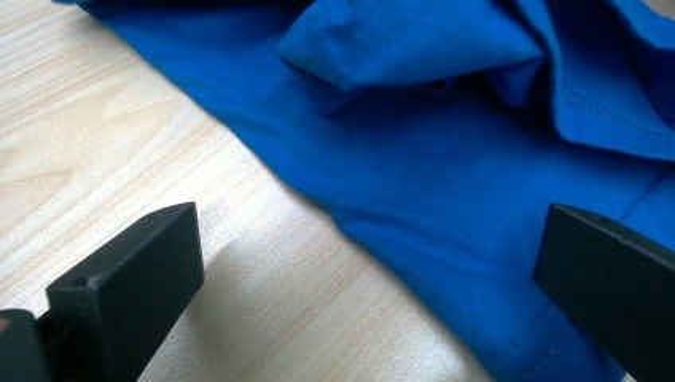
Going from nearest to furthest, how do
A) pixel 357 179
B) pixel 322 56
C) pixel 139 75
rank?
pixel 322 56 → pixel 357 179 → pixel 139 75

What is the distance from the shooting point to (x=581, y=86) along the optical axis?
0.108 m

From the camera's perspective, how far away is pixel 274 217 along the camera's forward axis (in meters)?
0.104

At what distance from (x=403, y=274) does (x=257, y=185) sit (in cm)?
5.2

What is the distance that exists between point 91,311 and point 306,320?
0.169ft

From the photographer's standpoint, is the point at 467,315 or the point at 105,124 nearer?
the point at 467,315

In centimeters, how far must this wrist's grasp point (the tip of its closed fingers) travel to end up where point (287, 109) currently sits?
4.5

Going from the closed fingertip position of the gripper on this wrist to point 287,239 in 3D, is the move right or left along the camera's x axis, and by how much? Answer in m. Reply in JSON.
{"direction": "left", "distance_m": 0.024}

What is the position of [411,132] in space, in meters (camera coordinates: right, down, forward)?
(0.024, -0.019, 0.114)

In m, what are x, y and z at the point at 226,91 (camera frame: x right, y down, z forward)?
(-0.040, -0.036, 0.123)

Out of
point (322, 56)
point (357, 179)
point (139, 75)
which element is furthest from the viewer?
point (139, 75)

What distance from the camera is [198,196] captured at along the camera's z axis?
10.7 centimetres

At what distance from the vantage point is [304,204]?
0.348 feet

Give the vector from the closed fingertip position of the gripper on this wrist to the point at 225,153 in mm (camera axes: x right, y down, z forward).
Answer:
(-47, -20, 1)

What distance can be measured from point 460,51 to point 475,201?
0.139 ft

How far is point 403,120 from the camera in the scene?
0.116 metres

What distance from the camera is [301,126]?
11.7 centimetres

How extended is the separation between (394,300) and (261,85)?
3.38 inches

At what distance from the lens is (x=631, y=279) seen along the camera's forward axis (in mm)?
63

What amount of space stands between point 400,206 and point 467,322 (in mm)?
36

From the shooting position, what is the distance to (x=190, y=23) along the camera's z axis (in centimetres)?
13.6

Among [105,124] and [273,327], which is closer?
[273,327]

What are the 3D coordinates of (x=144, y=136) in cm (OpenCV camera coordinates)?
(-6.6, -1.9, 11.7)

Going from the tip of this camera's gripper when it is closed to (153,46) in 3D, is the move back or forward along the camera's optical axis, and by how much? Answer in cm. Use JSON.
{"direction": "forward", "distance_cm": 1.9}

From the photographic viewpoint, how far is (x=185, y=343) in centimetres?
8.8

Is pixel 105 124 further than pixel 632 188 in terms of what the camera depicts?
Yes

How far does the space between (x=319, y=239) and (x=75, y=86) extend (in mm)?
109
